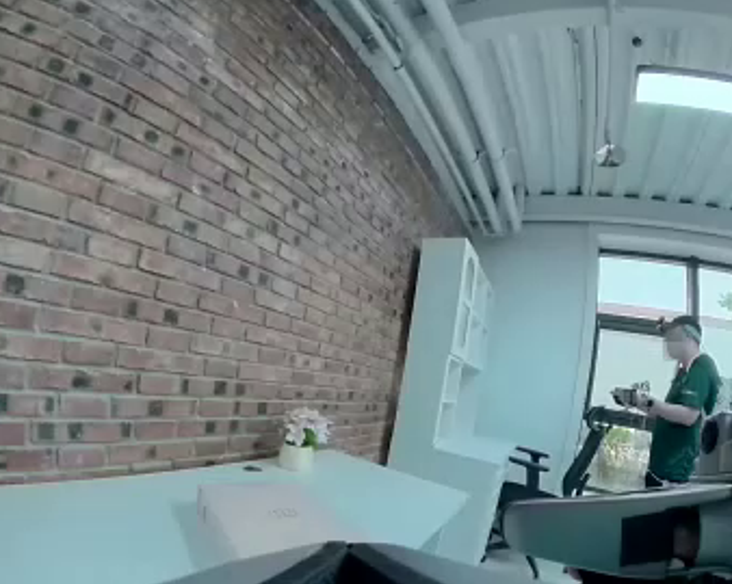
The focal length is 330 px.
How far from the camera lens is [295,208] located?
1137 millimetres

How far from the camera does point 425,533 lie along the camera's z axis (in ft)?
1.937

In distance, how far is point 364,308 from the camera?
5.005 feet

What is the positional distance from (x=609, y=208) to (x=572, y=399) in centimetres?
167.0

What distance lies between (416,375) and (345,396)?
48.6 cm

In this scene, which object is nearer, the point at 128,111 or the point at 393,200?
the point at 128,111

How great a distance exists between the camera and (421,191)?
2.101m

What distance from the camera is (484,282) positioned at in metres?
2.355

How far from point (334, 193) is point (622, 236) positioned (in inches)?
103.86

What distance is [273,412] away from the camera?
101.9 centimetres

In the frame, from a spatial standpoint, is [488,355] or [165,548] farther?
[488,355]

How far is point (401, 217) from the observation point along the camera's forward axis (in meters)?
1.855

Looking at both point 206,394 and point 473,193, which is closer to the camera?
point 206,394

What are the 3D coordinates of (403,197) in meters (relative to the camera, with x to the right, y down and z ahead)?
(0.212, -0.531, 1.887)

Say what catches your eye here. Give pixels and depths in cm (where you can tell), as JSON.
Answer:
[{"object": "folder", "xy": [254, 518], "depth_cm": 42.9}, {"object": "person", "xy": [681, 401]}]

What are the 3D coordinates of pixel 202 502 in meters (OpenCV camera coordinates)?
(-0.305, 0.376, 0.469)

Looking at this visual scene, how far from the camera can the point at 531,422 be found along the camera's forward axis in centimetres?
240.5

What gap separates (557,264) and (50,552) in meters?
3.368
